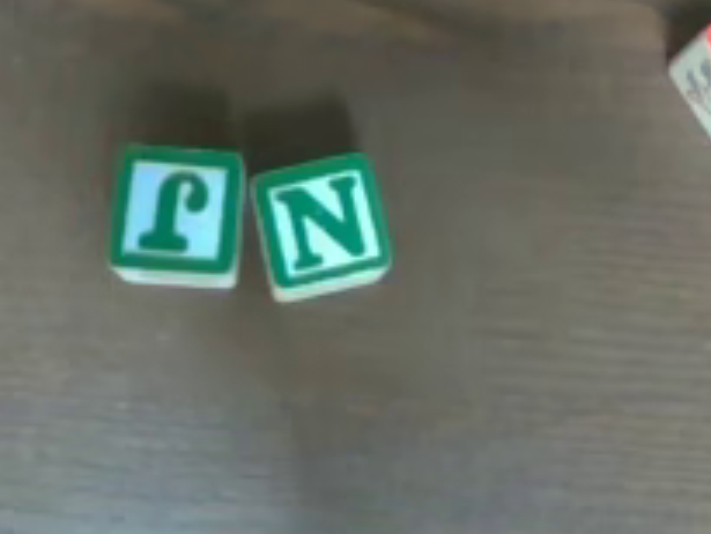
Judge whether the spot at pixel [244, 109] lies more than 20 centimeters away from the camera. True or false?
True.
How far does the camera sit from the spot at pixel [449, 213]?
31 centimeters.
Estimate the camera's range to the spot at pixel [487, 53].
31 centimeters.
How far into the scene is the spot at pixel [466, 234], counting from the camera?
31 centimeters.
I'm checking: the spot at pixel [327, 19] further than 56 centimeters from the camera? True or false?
False.
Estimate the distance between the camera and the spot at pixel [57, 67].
30 centimeters.
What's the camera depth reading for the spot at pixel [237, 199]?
27 centimeters.
